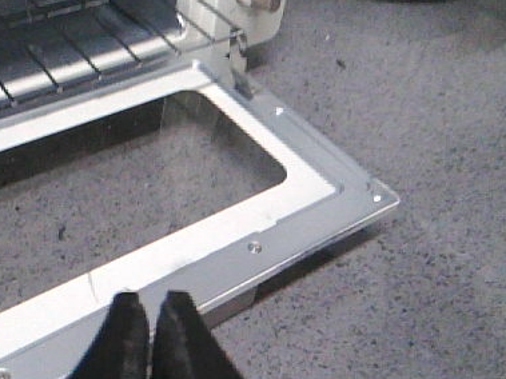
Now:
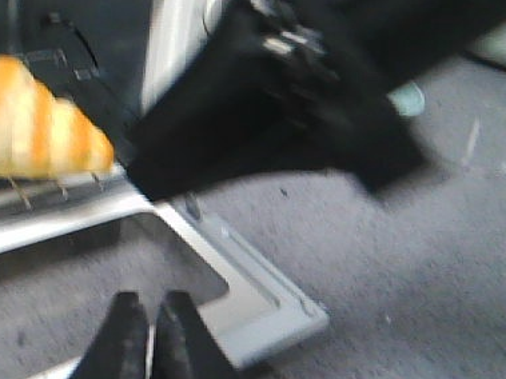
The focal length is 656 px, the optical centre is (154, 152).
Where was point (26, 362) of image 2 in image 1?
[67, 257]
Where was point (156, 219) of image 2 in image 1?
[201, 98]
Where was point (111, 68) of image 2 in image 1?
out of view
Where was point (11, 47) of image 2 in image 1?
out of view
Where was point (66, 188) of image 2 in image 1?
[100, 69]
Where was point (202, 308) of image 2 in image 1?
[255, 195]
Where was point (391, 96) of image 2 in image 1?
moved
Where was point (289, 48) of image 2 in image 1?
moved
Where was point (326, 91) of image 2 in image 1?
moved
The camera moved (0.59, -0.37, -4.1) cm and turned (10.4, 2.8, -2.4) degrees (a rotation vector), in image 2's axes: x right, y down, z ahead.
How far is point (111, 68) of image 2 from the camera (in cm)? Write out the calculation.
In image 1: out of view, so can't triangulate
Depth by eye ≈ 47.6 cm
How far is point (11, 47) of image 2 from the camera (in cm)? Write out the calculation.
In image 1: out of view, so can't triangulate
Depth by eye ≈ 57.0 cm
